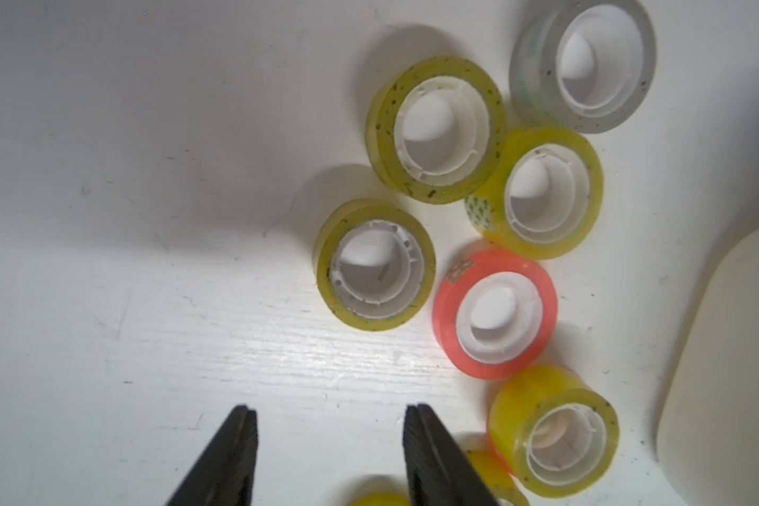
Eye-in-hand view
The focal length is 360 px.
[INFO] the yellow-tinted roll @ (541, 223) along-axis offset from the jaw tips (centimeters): 6.9
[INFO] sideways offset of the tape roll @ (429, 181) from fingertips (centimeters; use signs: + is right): 3.5
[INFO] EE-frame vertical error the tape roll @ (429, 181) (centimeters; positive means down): -4.0
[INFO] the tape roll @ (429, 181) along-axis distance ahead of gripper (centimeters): 6.1
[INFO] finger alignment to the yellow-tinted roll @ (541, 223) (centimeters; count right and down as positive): (8.6, -1.9)
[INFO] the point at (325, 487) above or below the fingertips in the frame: below
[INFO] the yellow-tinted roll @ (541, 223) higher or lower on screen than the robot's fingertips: higher
